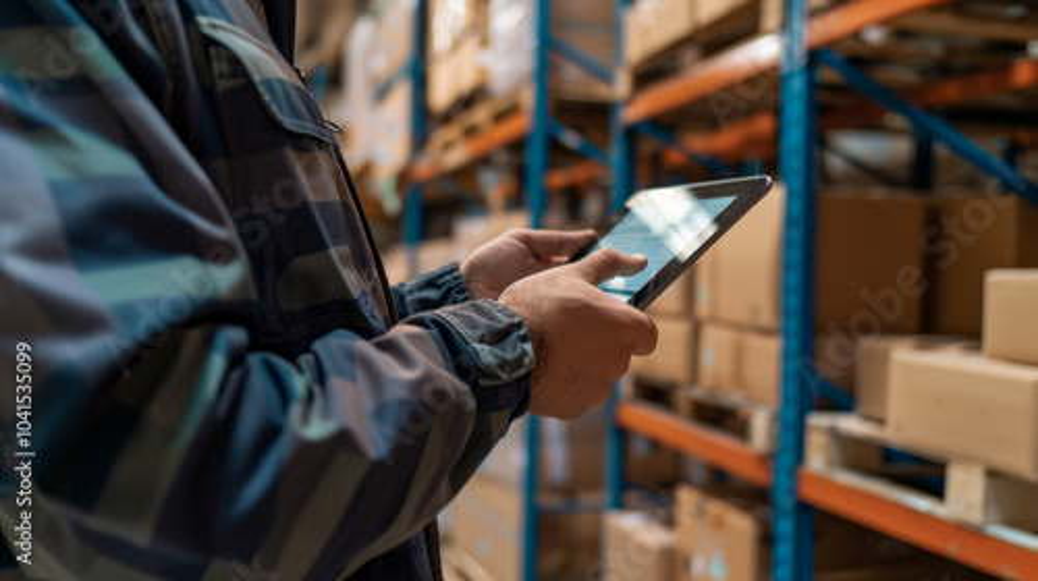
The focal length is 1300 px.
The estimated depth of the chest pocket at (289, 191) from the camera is 37.3 in.
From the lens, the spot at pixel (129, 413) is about 32.9 in away.
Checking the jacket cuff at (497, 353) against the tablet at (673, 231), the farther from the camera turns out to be the tablet.
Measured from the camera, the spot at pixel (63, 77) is 33.5 in away.
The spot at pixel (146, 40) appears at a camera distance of 35.2 in.
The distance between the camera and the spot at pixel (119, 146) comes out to 33.6 in.
